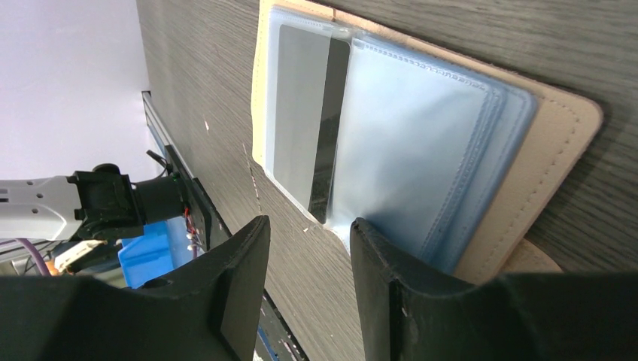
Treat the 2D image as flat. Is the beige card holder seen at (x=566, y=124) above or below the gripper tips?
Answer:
above
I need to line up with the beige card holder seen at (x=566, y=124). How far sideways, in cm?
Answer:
right: 6.1 cm
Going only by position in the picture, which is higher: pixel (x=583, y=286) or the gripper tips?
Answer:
the gripper tips
